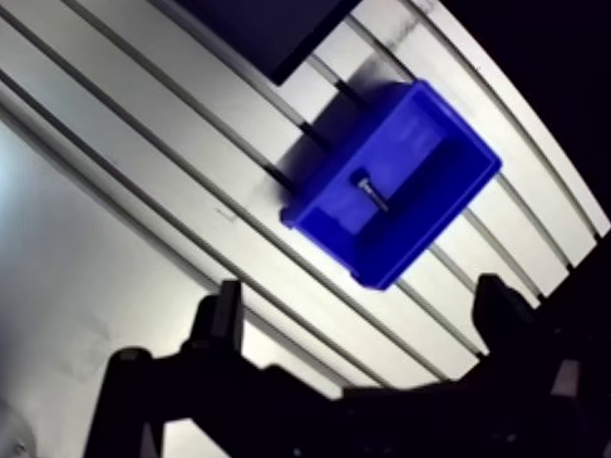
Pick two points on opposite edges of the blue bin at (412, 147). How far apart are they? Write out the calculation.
Physical span ≈ 11.2 cm
Edges: (342, 141), (442, 229)
Apparent span = √((442 − 342)² + (229 − 141)²) = 133 px
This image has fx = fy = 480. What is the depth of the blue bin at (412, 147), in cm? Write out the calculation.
Distance = focal length × physical span / apparent span = 480 × 11.2 / 133 = 40.4 cm
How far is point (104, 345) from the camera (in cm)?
49.5
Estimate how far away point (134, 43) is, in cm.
39.7
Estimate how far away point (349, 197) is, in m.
0.448
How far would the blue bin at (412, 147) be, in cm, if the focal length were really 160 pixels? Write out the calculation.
Distance = focal length × physical span / apparent span = 160 × 11.2 / 133 = 13.5 cm
